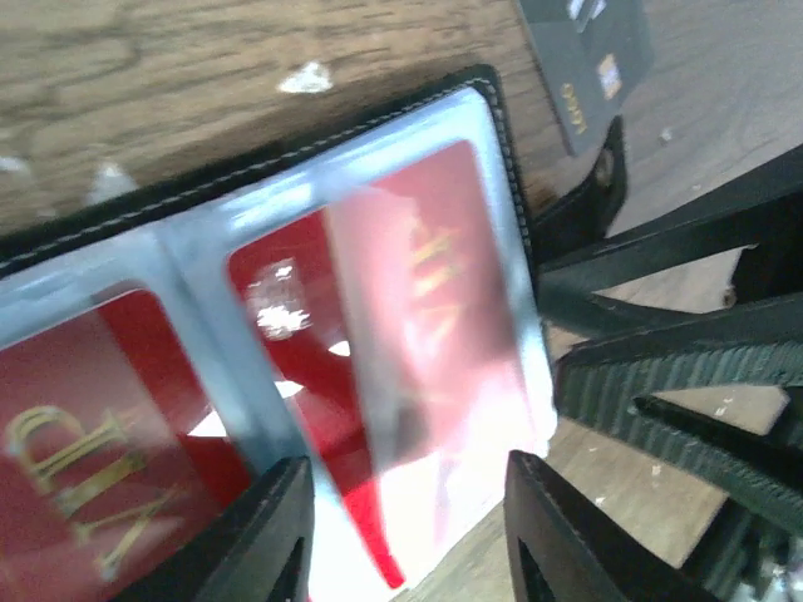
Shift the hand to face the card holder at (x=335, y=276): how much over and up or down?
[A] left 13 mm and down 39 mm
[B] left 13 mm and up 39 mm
B
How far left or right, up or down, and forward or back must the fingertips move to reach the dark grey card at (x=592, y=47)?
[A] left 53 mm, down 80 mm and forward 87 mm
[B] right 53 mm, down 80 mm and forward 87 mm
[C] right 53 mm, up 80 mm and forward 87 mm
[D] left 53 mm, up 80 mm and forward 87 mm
C
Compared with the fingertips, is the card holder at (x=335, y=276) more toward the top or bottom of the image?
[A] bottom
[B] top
B
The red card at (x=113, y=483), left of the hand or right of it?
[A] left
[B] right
A
